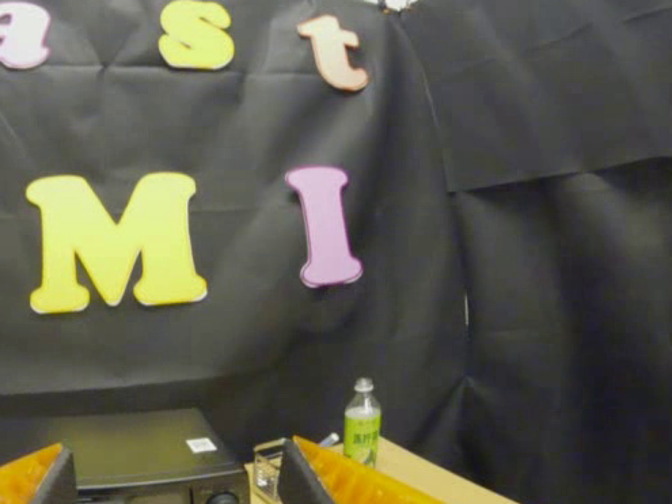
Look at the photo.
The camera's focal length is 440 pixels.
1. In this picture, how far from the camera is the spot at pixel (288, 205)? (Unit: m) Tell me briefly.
I'd say 0.950 m.
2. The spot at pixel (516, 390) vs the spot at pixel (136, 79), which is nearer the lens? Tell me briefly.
That would be the spot at pixel (136, 79).
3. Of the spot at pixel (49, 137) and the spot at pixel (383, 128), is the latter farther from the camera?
Yes.
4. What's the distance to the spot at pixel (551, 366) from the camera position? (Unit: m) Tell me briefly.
Depth: 0.955 m.
